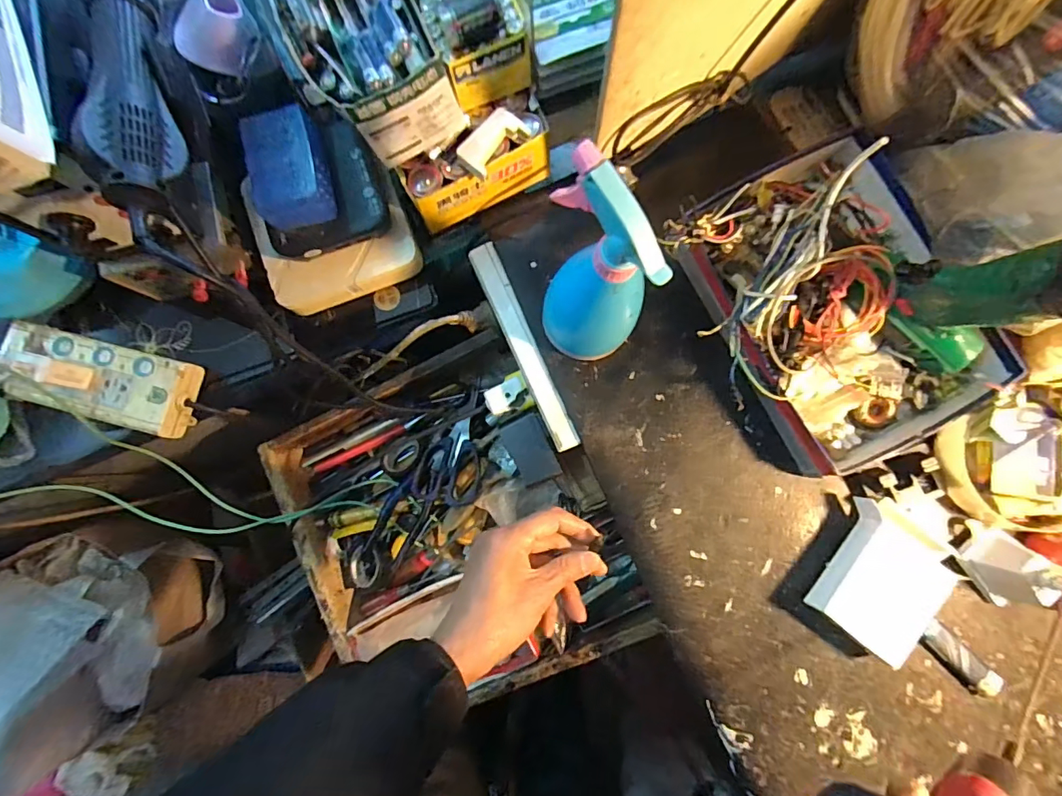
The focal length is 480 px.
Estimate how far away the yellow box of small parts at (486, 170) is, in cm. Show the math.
Endpoints: (413, 204), (547, 128)
Real span: about 14.5 cm
Apparent span = sqrt((547 - 413)^2 + (204 - 128)^2) = 154 px
Distance from the camera = focal length * real span / apparent span = 480 * 14.5 / 154 = 45.2 cm
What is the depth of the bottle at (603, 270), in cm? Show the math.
Endpoints: (590, 140), (574, 360)
Real span: about 17.0 cm
Apparent span = sqrt((590 - 574)^2 + (360 - 140)^2) = 221 px
Distance from the camera = focal length * real span / apparent span = 480 * 17.0 / 221 = 36.9 cm
